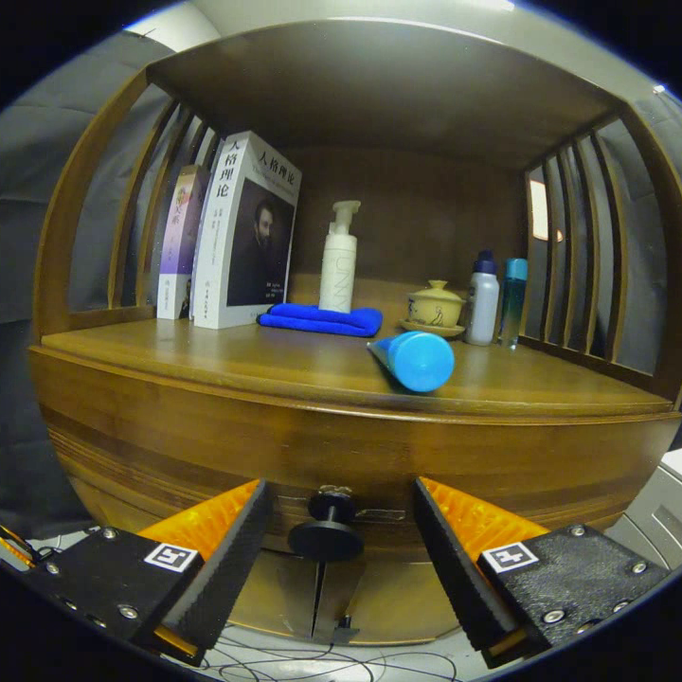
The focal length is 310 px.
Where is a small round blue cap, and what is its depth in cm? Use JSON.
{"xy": [421, 361], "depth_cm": 15.1}
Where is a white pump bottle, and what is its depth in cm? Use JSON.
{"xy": [340, 242], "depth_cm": 37.8}
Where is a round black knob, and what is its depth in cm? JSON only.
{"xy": [323, 538], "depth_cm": 11.3}
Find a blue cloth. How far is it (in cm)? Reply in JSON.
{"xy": [290, 315], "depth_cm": 35.4}
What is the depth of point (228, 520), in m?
0.104
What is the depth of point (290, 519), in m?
0.152
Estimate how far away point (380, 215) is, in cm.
46.3
